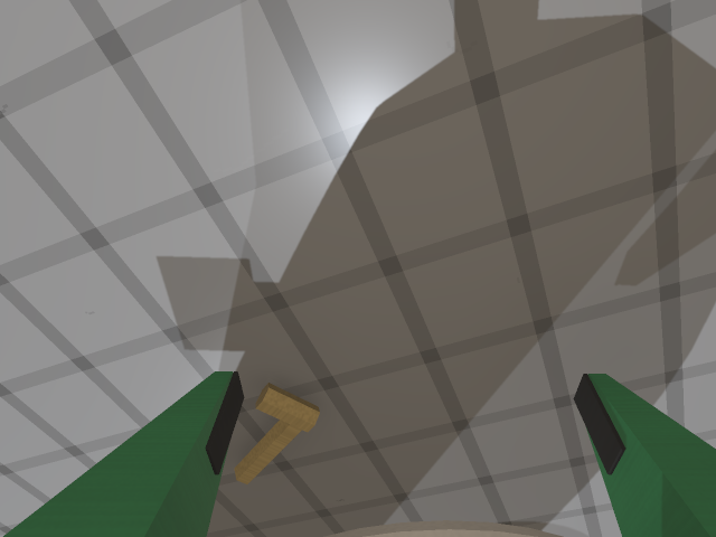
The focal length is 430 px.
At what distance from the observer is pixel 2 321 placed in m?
0.154

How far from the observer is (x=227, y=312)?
5.72 inches

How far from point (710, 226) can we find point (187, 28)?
0.146m

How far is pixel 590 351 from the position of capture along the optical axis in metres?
0.143

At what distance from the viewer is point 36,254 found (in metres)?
0.138

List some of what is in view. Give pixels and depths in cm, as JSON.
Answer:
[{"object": "hex key", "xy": [280, 433], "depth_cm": 16.4}]

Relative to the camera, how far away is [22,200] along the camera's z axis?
0.423 ft

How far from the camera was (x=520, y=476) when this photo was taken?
0.598 feet

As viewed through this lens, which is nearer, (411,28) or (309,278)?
(411,28)

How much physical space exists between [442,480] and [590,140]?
15.1 cm

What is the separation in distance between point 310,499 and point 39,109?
0.179m

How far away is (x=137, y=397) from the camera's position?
0.560 feet

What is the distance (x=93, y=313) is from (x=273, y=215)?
74mm

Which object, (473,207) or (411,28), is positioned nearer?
(411,28)

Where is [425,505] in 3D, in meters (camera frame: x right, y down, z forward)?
(0.032, 0.109, 0.198)

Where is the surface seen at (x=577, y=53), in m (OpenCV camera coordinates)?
(0.051, -0.050, 0.096)

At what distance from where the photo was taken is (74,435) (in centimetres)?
18.6
